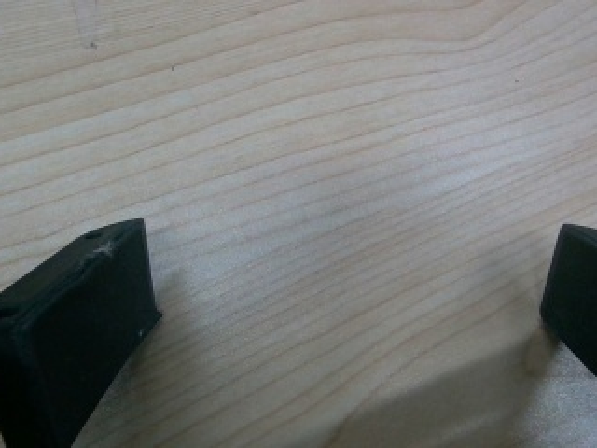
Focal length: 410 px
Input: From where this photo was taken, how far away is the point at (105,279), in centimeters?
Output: 7.1 centimeters
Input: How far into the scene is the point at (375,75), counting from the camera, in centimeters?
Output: 12.6 centimeters
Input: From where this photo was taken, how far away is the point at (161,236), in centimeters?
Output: 10.7 centimeters
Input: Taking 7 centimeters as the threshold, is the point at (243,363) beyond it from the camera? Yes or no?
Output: yes
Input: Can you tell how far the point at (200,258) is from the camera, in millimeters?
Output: 104 millimeters
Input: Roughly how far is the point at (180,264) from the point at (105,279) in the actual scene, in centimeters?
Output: 3.3 centimeters
